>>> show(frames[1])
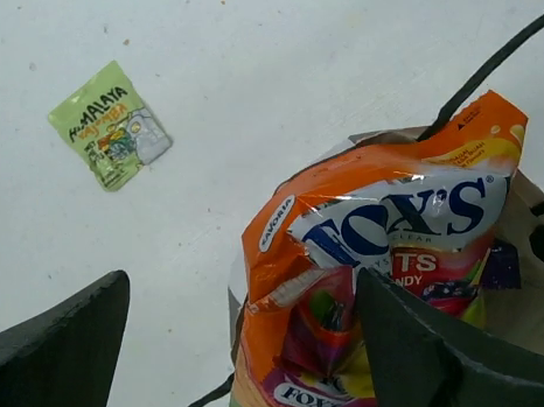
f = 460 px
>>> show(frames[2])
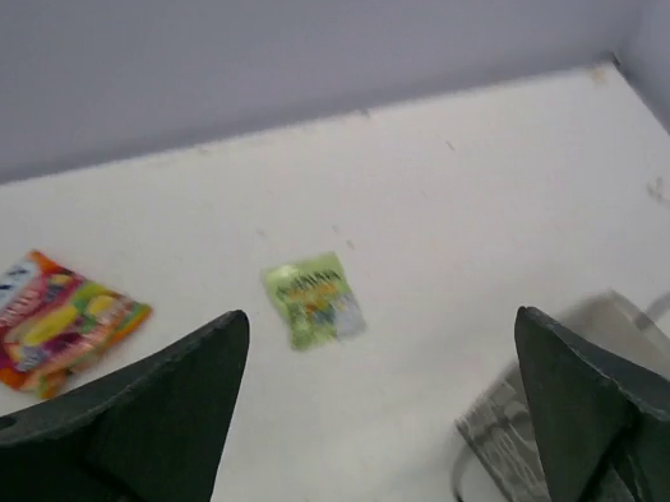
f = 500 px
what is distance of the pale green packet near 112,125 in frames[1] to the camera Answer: About 43.6 centimetres.
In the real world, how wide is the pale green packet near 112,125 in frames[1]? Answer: 8.3 centimetres or so.
